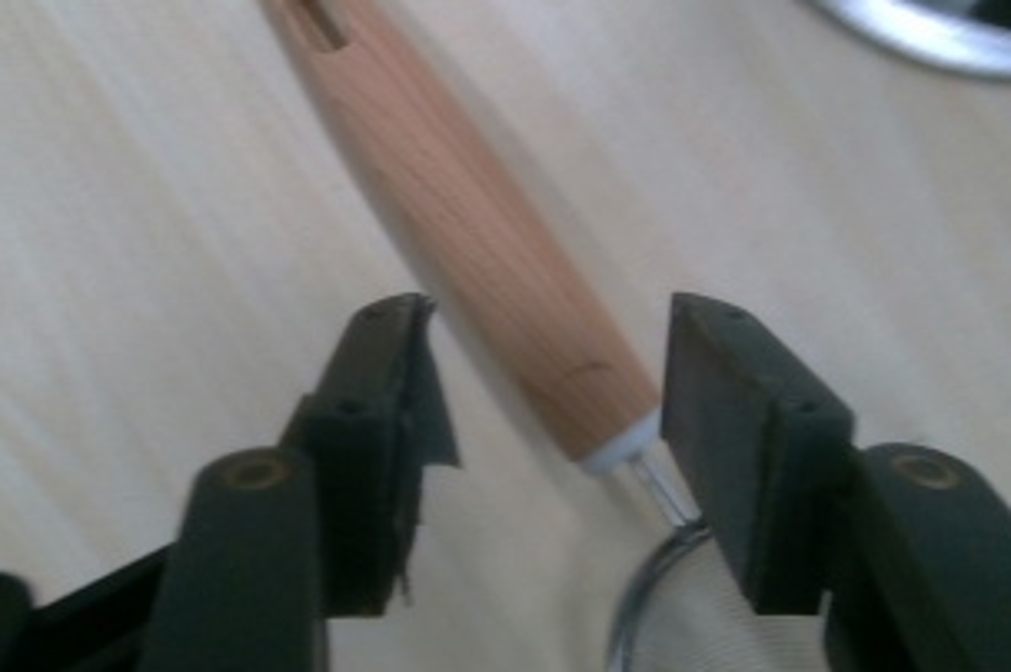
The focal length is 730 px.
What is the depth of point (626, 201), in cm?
16.1
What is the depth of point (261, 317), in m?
0.16
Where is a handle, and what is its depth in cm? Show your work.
Location: (443, 187)
Opposite edges: (405, 234), (501, 162)
Size in the image = √((501 - 405)² + (234 - 162)²) = 120 px
Actual size ≈ 2.5 cm
Distance = focal length · actual size / size in the image = 730 · 2.5 / 120 = 15.2 cm
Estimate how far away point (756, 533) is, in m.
0.07
